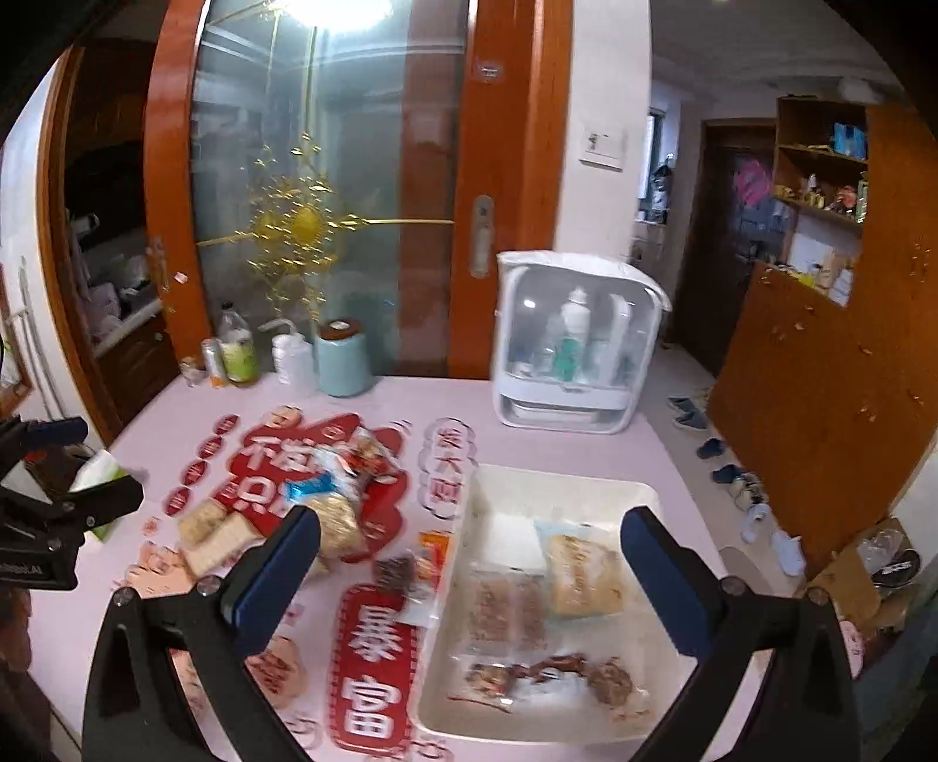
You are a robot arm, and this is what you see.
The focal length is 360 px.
**I'm trying to figure out if the white rectangular plastic tray located at [496, 533] or the teal canister located at [343, 363] is closer to the camera. Which?
1) the teal canister
2) the white rectangular plastic tray**
2

**What is the length of the teal canister located at [343, 363] at its widest or tallest, whichever is longer?
1) 17 inches
2) 4 inches
3) 6 inches
4) 10 inches**
3

